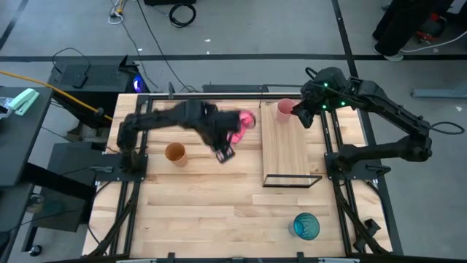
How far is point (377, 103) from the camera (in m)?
0.615
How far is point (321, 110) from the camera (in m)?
0.742
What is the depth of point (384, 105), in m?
0.621
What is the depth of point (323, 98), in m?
0.711
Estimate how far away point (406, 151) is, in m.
0.696
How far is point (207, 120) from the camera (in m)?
0.609
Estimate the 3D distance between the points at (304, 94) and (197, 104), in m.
0.348
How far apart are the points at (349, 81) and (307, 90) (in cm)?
11.6
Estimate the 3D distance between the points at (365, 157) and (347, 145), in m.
0.080
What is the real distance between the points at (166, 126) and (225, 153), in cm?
19.3
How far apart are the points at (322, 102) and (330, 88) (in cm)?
6.9
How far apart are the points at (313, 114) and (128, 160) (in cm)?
68.8
